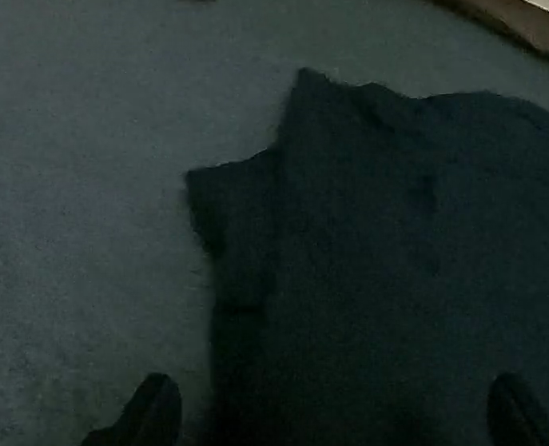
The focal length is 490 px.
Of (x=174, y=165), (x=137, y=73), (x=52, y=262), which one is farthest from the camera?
(x=137, y=73)

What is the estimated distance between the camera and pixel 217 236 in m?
0.239

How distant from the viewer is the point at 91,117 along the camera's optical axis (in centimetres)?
27.3

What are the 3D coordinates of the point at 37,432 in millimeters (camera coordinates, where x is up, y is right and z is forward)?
(-78, -94, 161)

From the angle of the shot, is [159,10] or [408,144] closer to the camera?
[408,144]

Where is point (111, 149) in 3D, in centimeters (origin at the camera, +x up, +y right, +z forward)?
(4.1, -9.1, 26.1)

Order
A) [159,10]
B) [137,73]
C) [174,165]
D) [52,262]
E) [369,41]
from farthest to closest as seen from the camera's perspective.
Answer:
[369,41]
[159,10]
[137,73]
[174,165]
[52,262]

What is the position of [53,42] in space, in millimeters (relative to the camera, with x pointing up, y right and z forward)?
(129, -160, 309)

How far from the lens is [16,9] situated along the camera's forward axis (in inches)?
12.85

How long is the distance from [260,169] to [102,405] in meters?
0.145

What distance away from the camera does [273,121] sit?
0.316m

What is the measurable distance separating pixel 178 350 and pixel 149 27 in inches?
10.10

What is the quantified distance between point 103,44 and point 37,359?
0.757ft

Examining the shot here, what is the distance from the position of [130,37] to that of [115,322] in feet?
0.738

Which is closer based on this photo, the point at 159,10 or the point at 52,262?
the point at 52,262

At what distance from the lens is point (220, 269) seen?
22.6cm

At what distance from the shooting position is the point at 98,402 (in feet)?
0.580

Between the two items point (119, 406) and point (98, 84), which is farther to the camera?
point (98, 84)

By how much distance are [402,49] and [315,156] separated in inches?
9.97

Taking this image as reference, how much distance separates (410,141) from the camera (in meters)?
0.295

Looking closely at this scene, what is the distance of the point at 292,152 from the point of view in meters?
0.262

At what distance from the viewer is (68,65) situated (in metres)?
0.298

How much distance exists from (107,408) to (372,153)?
196 millimetres
